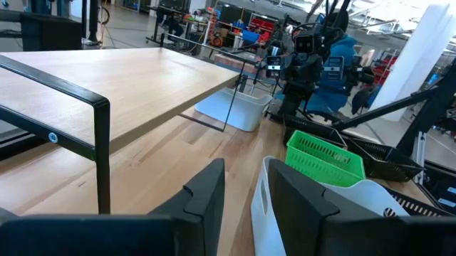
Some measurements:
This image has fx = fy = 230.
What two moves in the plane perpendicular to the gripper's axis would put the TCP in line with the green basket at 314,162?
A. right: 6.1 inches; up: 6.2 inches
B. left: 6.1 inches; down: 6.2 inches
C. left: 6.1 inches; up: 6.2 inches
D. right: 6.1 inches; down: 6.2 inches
D

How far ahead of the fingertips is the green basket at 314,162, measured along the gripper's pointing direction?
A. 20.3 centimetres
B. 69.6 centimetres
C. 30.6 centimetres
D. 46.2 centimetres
C

